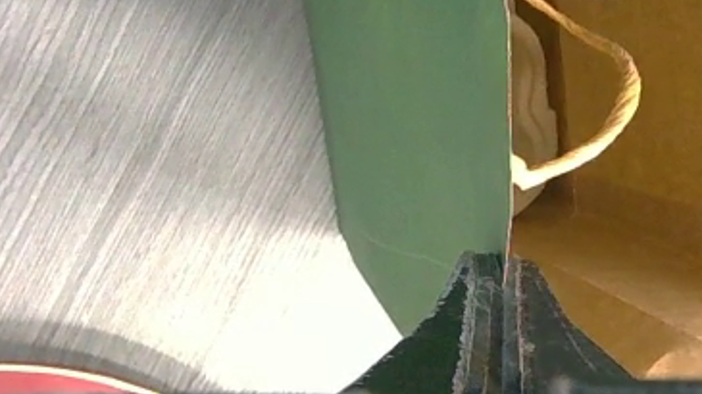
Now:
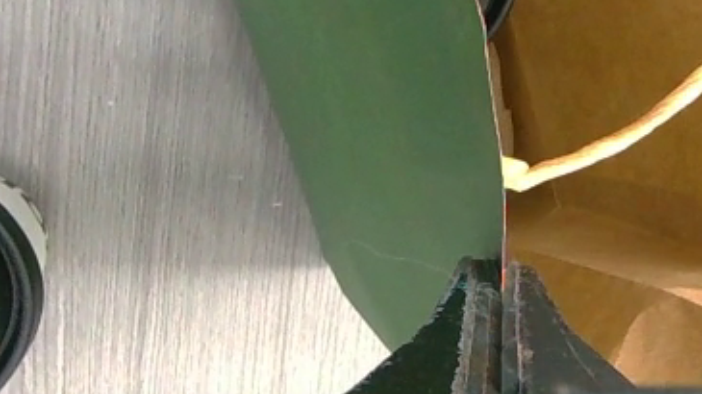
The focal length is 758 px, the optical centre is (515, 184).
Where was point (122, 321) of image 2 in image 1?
[189, 32]
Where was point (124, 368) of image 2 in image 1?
[172, 77]
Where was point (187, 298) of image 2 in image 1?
[257, 39]
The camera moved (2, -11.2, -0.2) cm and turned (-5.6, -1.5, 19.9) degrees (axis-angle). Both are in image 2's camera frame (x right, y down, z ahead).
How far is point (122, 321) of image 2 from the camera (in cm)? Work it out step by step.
Same point in image 1: (189, 32)
Lens distortion: small
With the camera's turn undone = (189, 32) rotated by (5.6, 1.5, -19.9) degrees = (162, 76)
Shift in y = 76 - 321 = -245 px
Pixels from centre = 76 - 184 = -108 px
Depth = (focal length * move down - pixels from centre * move ahead) / shift = (758 * (-11.2) - (-108) * (-0.2)) / (-245) = (-8489.6 - 21.6) / (-245) = -8511.2 / (-245) = 34.7 cm
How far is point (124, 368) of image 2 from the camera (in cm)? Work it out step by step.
Same point in image 1: (172, 77)
Lens distortion: small
With the camera's turn undone = (172, 77) rotated by (5.6, 1.5, -19.9) degrees = (163, 124)
Shift in y = 124 - 368 = -244 px
Pixels from centre = 124 - 184 = -60 px
Depth = (focal length * move down - pixels from centre * move ahead) / shift = (758 * (-11.2) - (-60) * (-0.2)) / (-244) = (-8489.6 - 12) / (-244) = -8501.6 / (-244) = 34.8 cm
